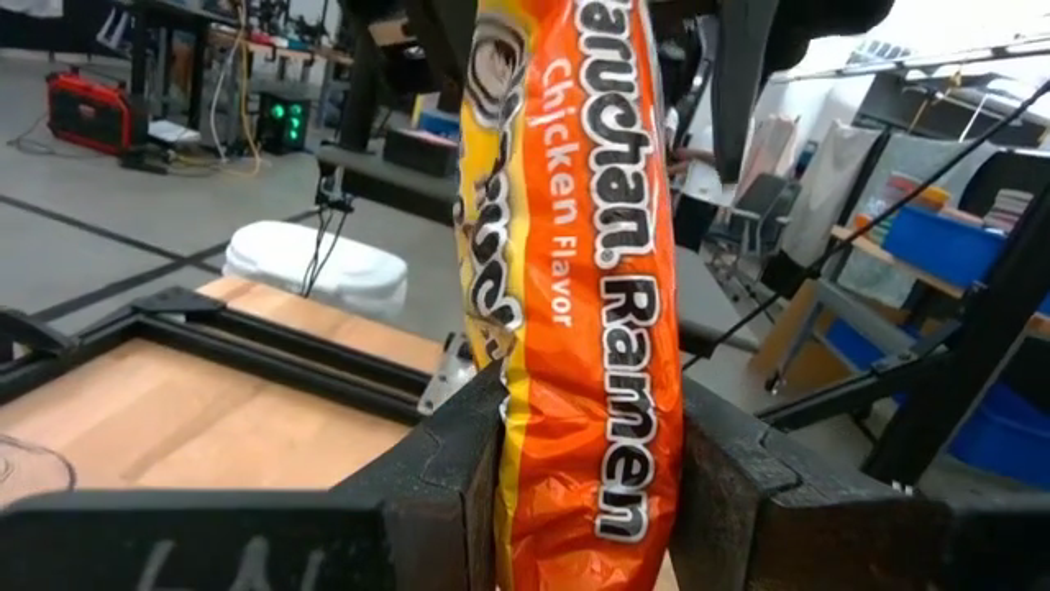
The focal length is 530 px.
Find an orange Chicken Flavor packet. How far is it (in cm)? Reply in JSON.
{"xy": [573, 247], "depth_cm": 8.5}
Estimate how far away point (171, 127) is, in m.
3.565
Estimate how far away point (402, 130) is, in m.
0.888
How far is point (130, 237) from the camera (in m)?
2.398
